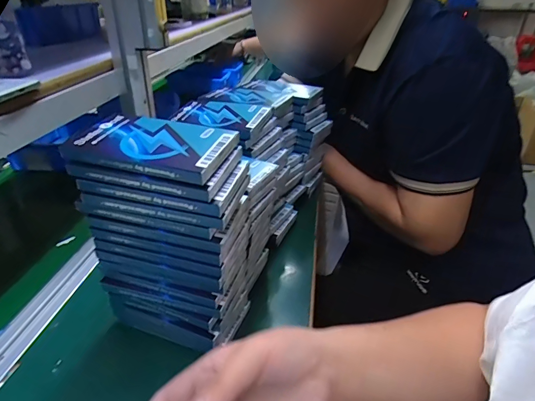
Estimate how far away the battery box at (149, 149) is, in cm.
31.7
